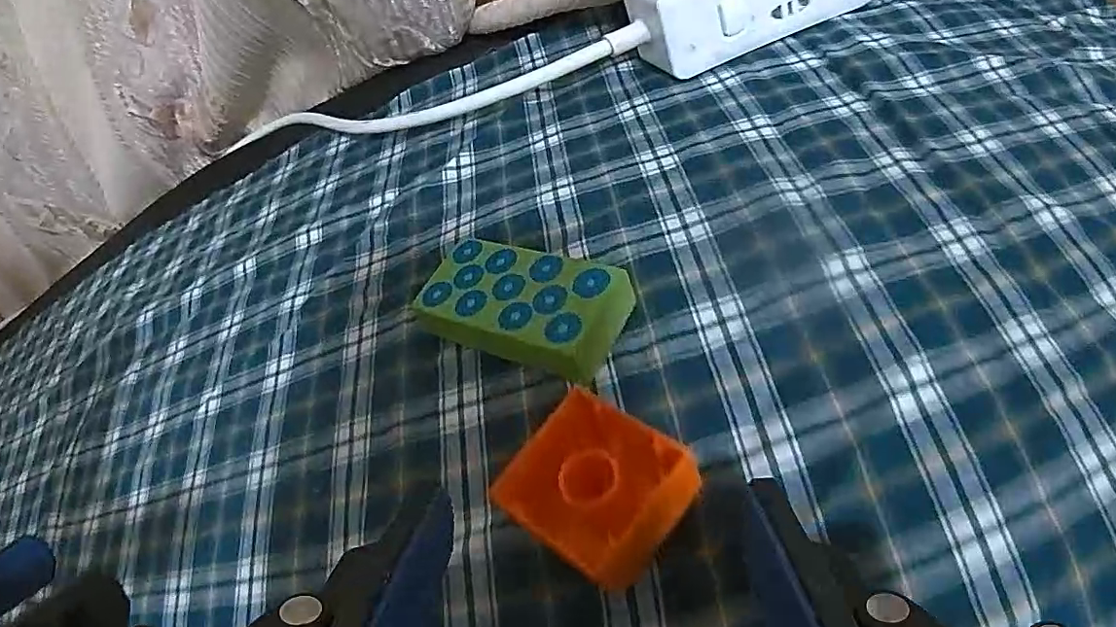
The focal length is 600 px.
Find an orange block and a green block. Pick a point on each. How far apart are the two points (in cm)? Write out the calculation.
Orange block: pixel (596, 486), depth ≈ 11.9 cm
Green block: pixel (532, 306), depth ≈ 16.2 cm
Difference across the image ≈ 4.2 cm
Depth difference = 16.2 − 11.9 = 4.3 cm
Total distance = √(difference across the image² + depth difference²) = √(4.2² + 4.3²) = 6.0 cm
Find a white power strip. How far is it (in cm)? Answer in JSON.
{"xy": [710, 8], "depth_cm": 21.8}
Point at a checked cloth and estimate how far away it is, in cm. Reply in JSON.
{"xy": [1040, 341], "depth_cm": 12.5}
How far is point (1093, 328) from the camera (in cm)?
12.1
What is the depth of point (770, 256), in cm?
16.7
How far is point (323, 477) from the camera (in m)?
0.16
